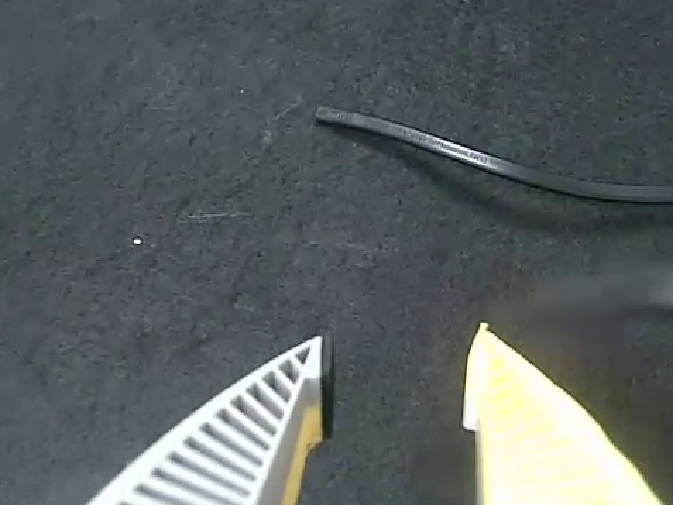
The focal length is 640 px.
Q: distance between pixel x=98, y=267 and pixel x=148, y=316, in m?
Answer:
around 0.024 m
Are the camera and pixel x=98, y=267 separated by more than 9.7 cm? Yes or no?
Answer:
yes
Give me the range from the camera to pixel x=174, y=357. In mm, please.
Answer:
around 190 mm
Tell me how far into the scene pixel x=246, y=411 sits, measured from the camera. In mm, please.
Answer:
around 110 mm
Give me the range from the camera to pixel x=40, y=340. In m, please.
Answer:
around 0.198 m
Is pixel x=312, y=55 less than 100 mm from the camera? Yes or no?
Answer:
no
